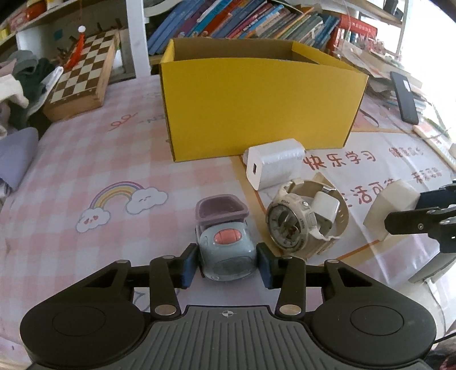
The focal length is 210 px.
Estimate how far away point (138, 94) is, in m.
0.386
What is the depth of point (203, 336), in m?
0.048
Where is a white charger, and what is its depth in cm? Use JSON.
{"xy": [273, 162], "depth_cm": 19.2}
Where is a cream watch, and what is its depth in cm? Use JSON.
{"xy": [285, 224], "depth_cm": 15.5}
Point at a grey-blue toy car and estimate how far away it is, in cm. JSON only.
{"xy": [225, 247], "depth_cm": 12.5}
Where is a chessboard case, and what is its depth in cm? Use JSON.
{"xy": [83, 76], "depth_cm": 32.5}
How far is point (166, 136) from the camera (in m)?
0.278
